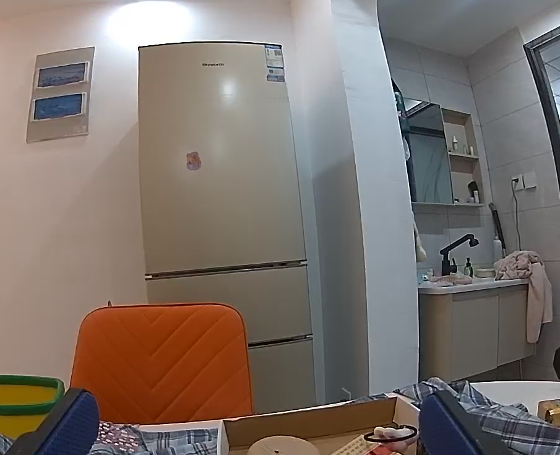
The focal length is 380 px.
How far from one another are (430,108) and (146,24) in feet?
5.350

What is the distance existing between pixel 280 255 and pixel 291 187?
23.1 centimetres

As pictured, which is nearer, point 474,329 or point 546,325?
point 474,329

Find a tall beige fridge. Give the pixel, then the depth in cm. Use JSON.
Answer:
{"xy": [224, 215], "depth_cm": 119.1}

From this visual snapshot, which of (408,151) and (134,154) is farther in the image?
(408,151)

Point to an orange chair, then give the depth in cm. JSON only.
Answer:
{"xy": [163, 357], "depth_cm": 61.1}

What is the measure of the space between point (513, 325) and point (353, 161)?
43.84 inches

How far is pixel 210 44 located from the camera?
49.26 inches

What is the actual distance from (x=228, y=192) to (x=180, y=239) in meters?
0.212

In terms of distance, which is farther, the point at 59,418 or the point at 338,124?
the point at 338,124

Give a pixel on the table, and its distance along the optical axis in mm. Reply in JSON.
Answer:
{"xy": [506, 391], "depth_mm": 510}

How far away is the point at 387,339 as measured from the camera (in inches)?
54.08

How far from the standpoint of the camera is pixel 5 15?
4.829 ft

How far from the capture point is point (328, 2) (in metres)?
1.507

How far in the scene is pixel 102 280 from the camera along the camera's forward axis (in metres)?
1.521

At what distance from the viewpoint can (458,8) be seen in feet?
5.838

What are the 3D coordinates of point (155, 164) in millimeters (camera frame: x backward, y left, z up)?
(-1152, 389, 207)

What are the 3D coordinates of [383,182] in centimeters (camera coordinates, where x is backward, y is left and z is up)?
(-144.9, -40.3, 18.0)

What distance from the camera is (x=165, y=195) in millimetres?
1149

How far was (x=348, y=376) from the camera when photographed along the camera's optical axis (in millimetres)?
1509
